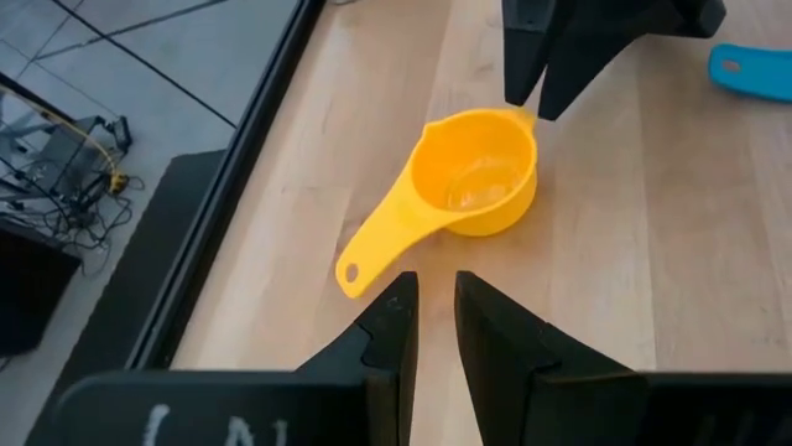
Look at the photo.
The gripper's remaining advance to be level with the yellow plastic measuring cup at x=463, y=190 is 6 inches.
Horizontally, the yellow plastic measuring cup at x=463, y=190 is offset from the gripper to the right.
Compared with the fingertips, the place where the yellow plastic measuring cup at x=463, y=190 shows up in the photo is higher.
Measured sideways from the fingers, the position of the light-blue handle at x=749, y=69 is 7 inches to the right.
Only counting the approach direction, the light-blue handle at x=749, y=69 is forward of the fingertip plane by 5 inches.
